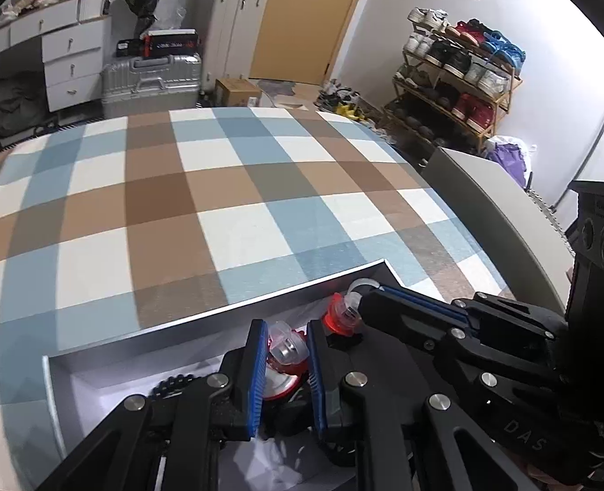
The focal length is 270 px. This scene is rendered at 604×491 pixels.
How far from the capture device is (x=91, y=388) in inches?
3.95

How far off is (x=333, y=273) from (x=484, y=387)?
16.2 cm

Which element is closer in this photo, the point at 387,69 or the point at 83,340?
the point at 83,340

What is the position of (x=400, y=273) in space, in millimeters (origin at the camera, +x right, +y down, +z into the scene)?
(95, 26, 249)

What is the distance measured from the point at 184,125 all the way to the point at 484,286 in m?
0.439

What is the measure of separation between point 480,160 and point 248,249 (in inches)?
21.86

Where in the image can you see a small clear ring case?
(286, 350)

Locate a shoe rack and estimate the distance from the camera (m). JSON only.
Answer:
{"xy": [458, 74], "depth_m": 0.997}

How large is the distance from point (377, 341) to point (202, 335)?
3.77 inches

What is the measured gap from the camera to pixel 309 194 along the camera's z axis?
0.934ft

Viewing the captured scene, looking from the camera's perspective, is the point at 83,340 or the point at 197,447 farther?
the point at 83,340

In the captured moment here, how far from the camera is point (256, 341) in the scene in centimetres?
9.8

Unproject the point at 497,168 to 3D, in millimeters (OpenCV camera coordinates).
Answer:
(481, -197, 526)

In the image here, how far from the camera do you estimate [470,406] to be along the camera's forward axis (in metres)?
0.072

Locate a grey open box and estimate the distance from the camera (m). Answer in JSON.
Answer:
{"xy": [197, 319], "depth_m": 0.102}

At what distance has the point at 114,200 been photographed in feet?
0.672

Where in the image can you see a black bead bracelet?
(173, 383)

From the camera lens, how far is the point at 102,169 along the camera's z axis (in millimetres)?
225

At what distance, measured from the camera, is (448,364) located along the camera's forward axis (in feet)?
0.301

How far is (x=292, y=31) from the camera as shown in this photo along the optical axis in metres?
1.627

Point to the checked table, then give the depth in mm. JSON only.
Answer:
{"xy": [241, 206], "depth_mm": 244}

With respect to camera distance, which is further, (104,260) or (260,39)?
(260,39)
